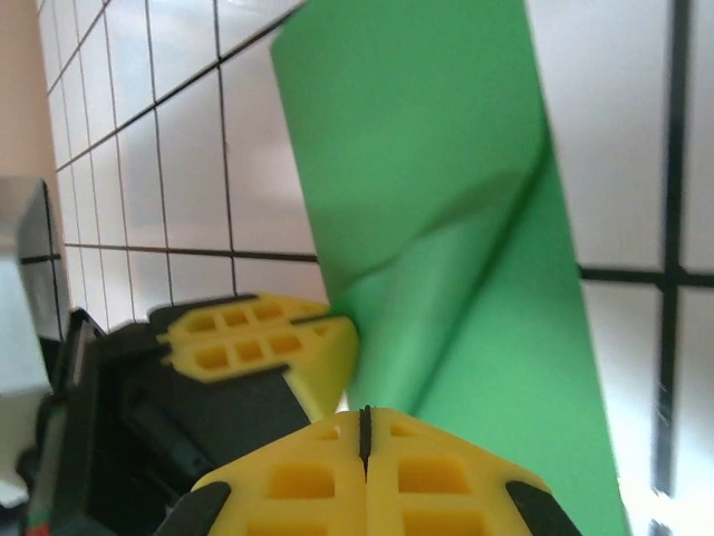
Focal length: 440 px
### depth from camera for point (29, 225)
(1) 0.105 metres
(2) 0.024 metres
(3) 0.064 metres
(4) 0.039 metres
(1)

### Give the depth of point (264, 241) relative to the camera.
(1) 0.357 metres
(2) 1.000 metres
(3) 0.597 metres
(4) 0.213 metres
(4)

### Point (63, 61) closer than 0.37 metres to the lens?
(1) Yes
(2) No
(2)

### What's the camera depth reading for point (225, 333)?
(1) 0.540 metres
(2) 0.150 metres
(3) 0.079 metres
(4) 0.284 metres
(2)

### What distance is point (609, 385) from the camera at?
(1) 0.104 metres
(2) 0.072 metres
(1)

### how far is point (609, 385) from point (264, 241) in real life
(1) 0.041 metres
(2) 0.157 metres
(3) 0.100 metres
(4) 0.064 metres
(2)

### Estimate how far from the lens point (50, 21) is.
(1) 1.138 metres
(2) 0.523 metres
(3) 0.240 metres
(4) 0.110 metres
(2)

